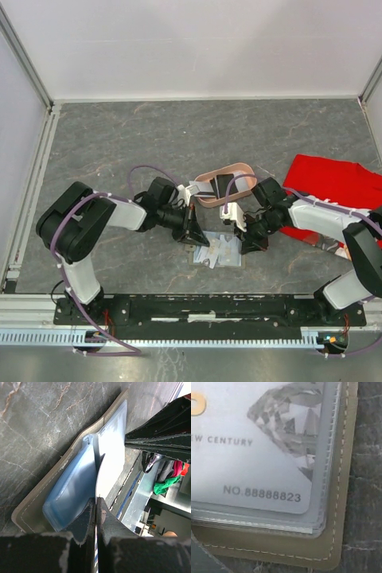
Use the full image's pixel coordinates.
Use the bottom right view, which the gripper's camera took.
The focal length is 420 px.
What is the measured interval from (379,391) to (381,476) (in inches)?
1.08

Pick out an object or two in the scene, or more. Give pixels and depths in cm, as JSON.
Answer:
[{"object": "pocketed card", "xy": [191, 425], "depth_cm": 13.4}, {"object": "wallet", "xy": [264, 547], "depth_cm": 14.8}]

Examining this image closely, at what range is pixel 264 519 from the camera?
14.2 centimetres

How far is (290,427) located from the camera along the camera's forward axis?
0.135m

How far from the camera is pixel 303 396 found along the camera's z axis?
133 millimetres

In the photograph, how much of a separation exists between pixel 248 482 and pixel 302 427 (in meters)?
0.024

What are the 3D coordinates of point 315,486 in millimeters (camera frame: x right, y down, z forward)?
(8, 3, 140)

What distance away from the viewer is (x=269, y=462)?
0.137 meters

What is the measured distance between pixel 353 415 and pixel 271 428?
0.084 feet

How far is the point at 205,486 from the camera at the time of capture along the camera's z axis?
0.454ft

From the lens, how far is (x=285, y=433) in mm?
135

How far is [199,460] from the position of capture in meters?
0.136

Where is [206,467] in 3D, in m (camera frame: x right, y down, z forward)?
(-0.026, -0.003, 0.137)

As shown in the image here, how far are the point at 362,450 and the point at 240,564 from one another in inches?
2.28

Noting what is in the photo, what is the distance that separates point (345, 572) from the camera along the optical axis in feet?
0.510
